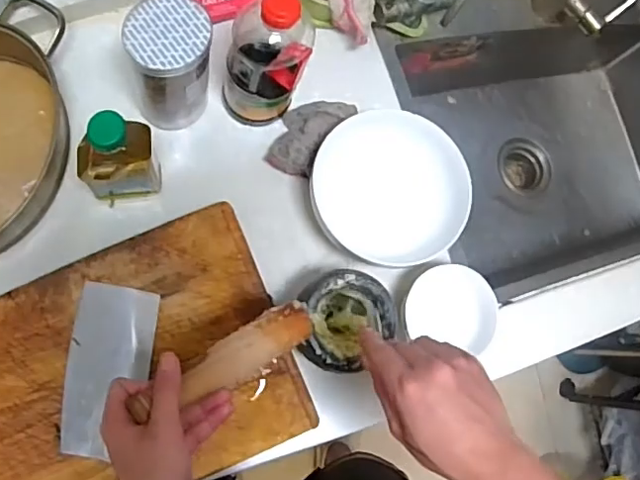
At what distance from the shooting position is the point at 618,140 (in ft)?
3.55

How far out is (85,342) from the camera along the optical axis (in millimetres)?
610

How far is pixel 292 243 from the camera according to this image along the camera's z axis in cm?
69.3

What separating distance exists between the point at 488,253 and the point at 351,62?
43.1 cm

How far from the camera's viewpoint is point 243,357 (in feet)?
1.58

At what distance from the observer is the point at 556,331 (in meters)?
0.74

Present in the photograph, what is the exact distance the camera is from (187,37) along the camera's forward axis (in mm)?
544

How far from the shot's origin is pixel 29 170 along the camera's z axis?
0.66m

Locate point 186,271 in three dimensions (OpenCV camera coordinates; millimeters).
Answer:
(-145, 32, 650)

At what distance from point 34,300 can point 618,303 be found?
737 millimetres

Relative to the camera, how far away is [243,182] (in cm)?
69.8

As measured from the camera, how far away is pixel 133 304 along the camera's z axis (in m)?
0.63

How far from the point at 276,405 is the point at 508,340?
30.4cm

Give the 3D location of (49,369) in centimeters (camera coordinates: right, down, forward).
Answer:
(-29.6, 13.4, 60.7)

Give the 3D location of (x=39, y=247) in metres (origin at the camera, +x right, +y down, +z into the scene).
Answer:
(-0.318, 0.001, 0.641)
